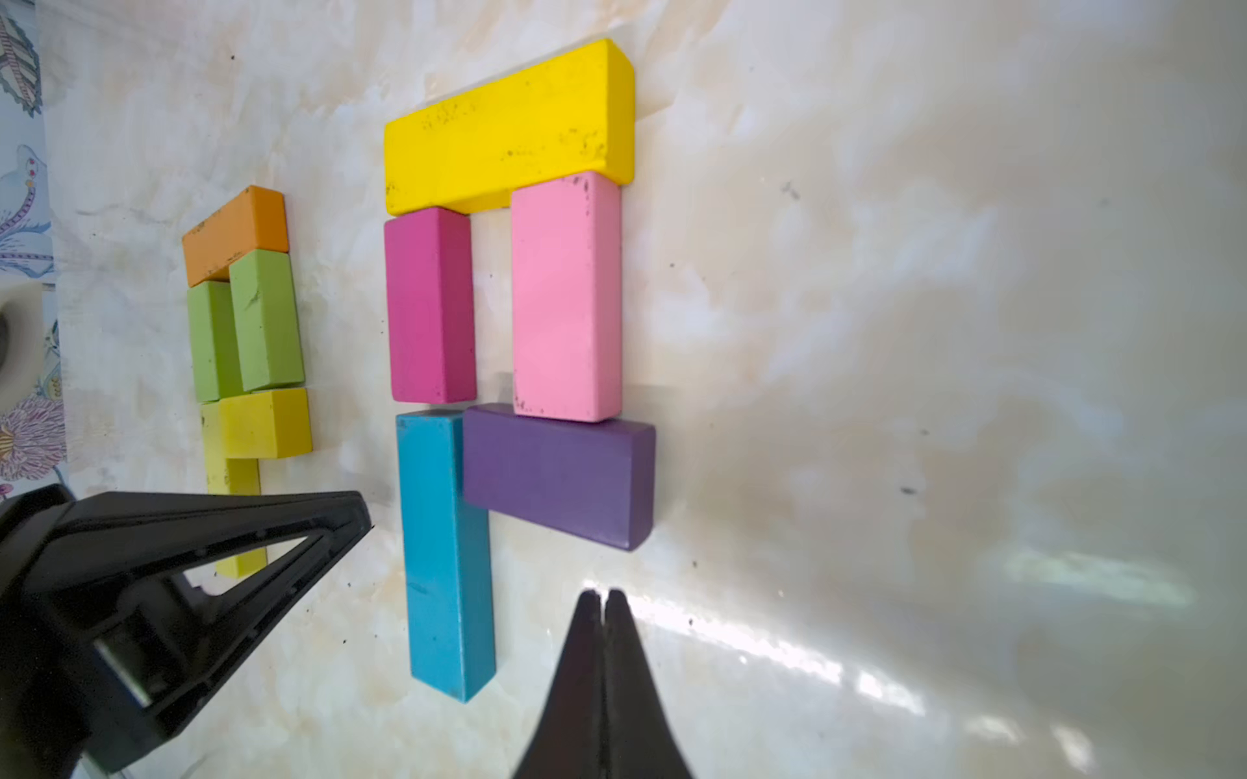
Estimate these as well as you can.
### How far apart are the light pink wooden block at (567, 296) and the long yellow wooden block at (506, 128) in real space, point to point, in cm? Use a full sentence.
In the real scene, the light pink wooden block at (567, 296) and the long yellow wooden block at (506, 128) are separated by 5.1 centimeters, point to point.

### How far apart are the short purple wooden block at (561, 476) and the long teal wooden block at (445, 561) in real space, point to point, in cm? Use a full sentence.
In the real scene, the short purple wooden block at (561, 476) and the long teal wooden block at (445, 561) are separated by 5.7 centimeters, point to point.

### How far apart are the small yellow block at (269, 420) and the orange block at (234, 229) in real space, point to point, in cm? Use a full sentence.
In the real scene, the small yellow block at (269, 420) and the orange block at (234, 229) are separated by 9.1 centimeters, point to point.

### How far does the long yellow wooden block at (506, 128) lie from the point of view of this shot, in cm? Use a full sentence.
The range from the camera to the long yellow wooden block at (506, 128) is 12.6 centimeters.

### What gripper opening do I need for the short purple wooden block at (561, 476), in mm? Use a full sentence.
The breadth of the short purple wooden block at (561, 476) is about 29 millimeters.

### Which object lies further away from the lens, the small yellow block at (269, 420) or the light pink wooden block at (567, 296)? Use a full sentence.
In terms of distance to the camera, between the small yellow block at (269, 420) and the light pink wooden block at (567, 296) the larger belongs to the small yellow block.

